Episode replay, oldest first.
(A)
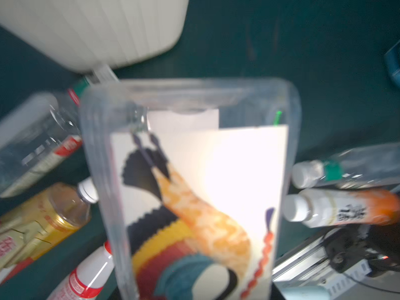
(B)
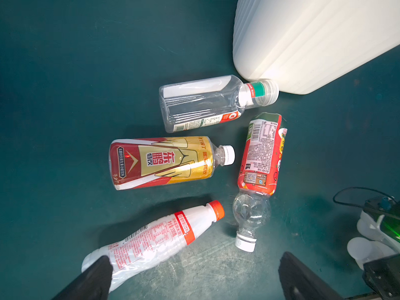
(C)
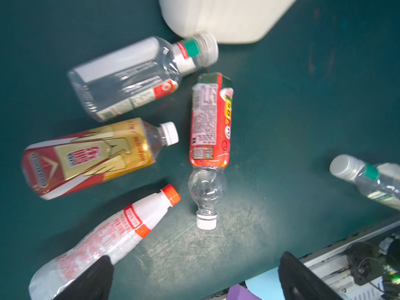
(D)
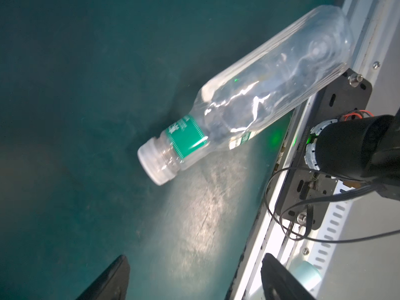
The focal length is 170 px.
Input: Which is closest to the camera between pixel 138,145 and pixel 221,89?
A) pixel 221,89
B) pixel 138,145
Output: A
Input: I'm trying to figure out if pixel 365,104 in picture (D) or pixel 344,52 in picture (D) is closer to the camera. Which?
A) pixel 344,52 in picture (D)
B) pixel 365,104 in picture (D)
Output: A
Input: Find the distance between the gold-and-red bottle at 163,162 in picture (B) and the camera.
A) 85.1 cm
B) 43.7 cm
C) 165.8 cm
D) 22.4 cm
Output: D
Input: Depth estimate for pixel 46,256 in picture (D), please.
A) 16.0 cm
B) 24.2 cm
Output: A
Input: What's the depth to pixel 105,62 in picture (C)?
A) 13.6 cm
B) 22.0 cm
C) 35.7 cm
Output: B
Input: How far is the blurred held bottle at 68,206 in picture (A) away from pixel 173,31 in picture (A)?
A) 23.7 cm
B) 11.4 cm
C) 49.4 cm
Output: A
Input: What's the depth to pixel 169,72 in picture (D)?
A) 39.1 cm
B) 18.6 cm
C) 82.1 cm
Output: B
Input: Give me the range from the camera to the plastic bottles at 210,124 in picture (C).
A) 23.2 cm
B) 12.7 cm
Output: A
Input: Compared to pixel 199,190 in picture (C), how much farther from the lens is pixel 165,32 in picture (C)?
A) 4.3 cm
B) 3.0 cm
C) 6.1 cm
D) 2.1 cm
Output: A
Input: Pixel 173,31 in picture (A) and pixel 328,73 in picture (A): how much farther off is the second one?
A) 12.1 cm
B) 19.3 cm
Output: A
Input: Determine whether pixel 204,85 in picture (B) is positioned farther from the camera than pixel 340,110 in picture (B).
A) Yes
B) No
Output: B
